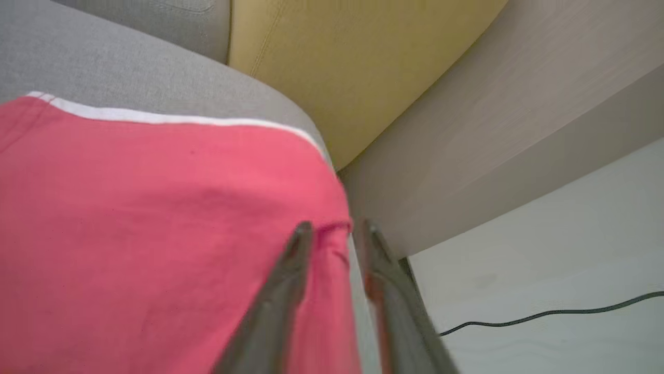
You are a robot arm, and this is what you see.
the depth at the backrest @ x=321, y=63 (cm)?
Close to 35.7 cm.
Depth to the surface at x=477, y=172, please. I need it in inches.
The surface at x=477, y=172 sits about 15.5 in away.
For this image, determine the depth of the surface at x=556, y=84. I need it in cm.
Depth: 32.1 cm.
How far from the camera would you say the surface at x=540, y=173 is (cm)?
Approximately 40.6 cm.
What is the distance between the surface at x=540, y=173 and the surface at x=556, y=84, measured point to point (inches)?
The distance is about 5.6 in.
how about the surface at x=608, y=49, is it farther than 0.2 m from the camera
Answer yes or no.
yes
